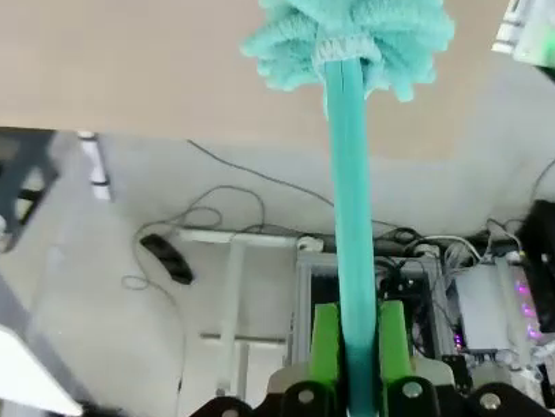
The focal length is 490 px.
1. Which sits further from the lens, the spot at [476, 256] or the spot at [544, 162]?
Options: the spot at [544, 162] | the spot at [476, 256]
the spot at [476, 256]
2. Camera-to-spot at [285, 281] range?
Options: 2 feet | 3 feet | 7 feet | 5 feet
7 feet
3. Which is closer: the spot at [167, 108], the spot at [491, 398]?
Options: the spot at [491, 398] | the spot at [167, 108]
the spot at [491, 398]
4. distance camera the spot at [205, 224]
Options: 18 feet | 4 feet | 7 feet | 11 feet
7 feet
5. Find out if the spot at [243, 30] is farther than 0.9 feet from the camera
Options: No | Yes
Yes
